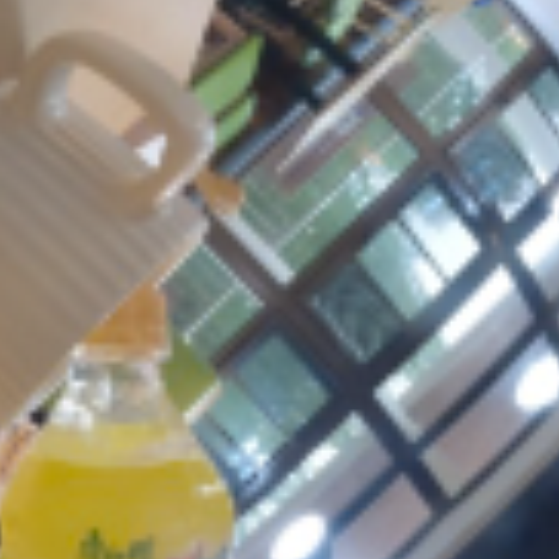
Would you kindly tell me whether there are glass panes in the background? Yes, there are.
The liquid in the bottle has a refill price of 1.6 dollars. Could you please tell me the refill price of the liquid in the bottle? 1.6 dollars.
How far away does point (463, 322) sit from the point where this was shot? It's 3.23 meters away.
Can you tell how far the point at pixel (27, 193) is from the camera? Depth: 0.12 meters.
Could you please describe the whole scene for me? The view is tilted and blurry, with a clear bottle of yellow liquid at the lower left and a pale, ribbed object with a loop-shaped handle above it. Behind them is a large dark-framed grid of glass panes, with greenery and bright patches of light showing in it.
